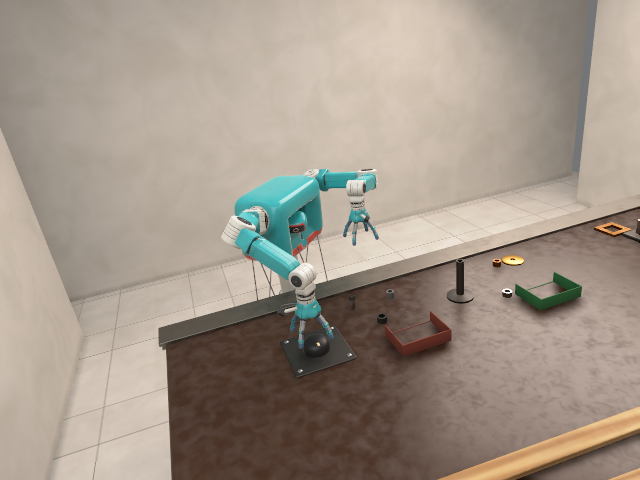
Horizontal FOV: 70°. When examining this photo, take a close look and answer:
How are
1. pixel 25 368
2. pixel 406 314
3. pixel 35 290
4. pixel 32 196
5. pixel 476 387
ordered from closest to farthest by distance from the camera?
pixel 476 387 → pixel 406 314 → pixel 25 368 → pixel 35 290 → pixel 32 196

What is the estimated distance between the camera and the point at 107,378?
115.28 inches

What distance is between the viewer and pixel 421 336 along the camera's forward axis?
1549mm

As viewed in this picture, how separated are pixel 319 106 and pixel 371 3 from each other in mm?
967

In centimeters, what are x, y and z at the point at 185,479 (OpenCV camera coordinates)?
(-33.7, 60.1, 114.1)

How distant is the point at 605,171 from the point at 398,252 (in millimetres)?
2064

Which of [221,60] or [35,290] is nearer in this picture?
[35,290]

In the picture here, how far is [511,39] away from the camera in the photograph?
14.691ft

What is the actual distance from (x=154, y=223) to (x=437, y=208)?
9.399 ft

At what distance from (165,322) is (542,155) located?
14.165 feet

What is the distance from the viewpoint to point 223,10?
140.84 inches

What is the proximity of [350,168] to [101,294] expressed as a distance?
100.34 inches

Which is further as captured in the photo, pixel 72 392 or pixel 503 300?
pixel 72 392

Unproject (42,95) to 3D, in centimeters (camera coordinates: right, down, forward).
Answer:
(-206.5, -107.5, 338.4)

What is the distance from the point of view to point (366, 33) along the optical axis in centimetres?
400.0

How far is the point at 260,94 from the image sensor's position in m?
3.89

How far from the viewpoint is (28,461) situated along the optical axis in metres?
2.10

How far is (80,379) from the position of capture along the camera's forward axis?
295.4cm

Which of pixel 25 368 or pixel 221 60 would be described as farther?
pixel 221 60

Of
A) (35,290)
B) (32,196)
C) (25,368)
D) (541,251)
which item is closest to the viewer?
(541,251)

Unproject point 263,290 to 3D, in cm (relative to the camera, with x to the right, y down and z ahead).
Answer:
(-46.4, 41.5, 373.4)

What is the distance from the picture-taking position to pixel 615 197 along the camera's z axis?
414.7cm

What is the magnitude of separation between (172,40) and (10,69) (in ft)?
3.79
